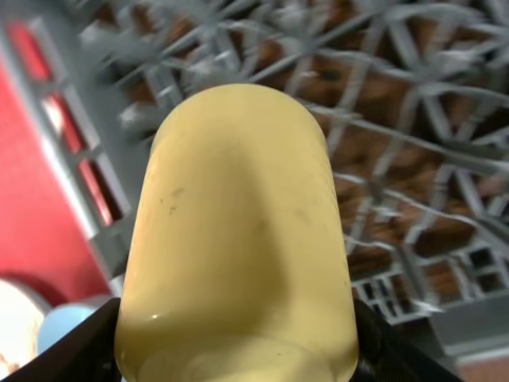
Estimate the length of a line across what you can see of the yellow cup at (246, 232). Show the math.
True size ≈ 5.7 cm
Edge pixels: (134, 232), (341, 232)
Size in the image = 341 - 134 = 207 px
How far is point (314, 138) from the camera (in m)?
0.111
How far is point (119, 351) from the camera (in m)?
0.076
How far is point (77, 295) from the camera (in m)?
0.355
